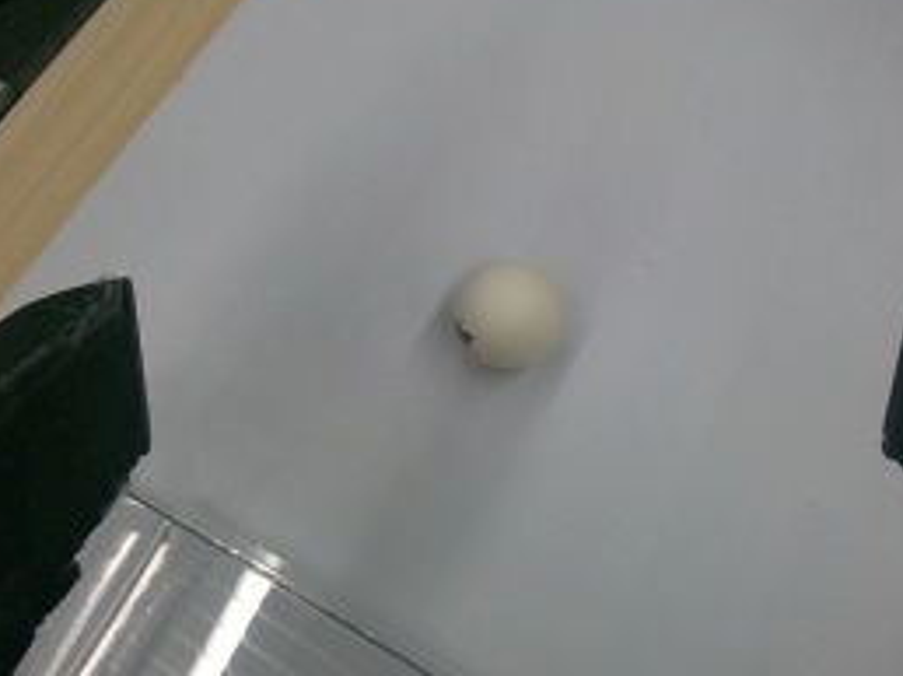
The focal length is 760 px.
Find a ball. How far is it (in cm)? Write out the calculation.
Pixel: (512, 316)
Opposite edges: (446, 315), (568, 315)
Span in the image = 568 − 446 = 122 px
Real span ≈ 4.6 cm
Depth = focal length × real span / span in the image = 760 × 4.6 / 122 = 28.7 cm
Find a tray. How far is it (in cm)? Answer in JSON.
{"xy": [215, 607], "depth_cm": 27.8}
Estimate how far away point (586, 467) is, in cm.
28.4
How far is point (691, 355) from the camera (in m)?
0.295
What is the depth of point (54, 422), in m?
0.071
